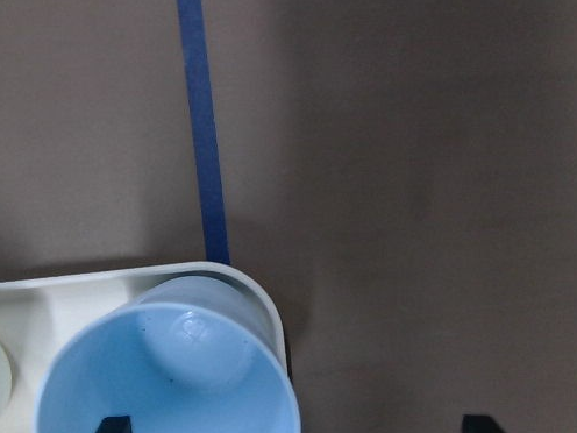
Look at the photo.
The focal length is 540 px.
What's the camera depth reading for the spot at pixel (511, 50)?
The depth is 231 millimeters.
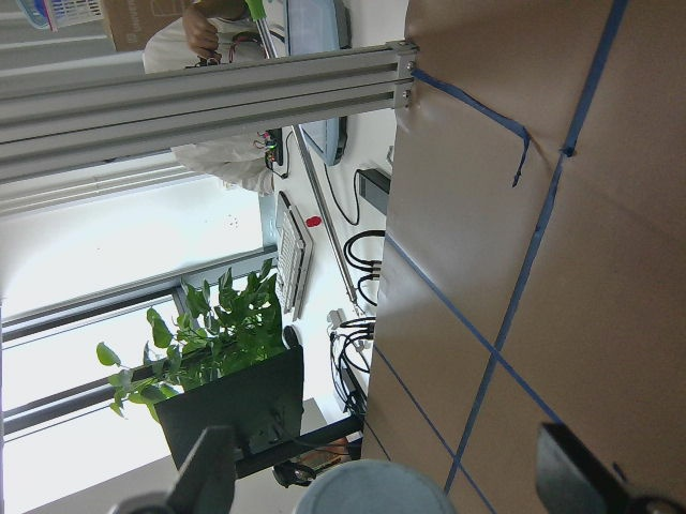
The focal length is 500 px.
What's the camera depth reading for the spot at pixel (512, 198)?
The depth is 467 millimeters.
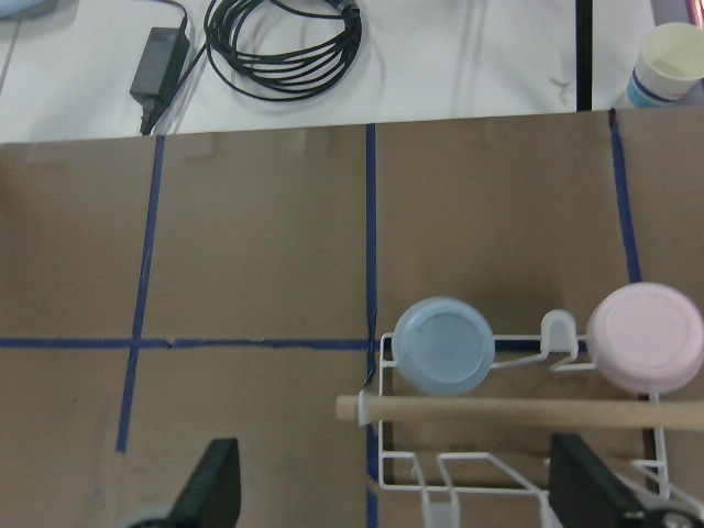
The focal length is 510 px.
What's the camera depth reading for the spot at pixel (427, 332)?
The depth is 317 millimeters.
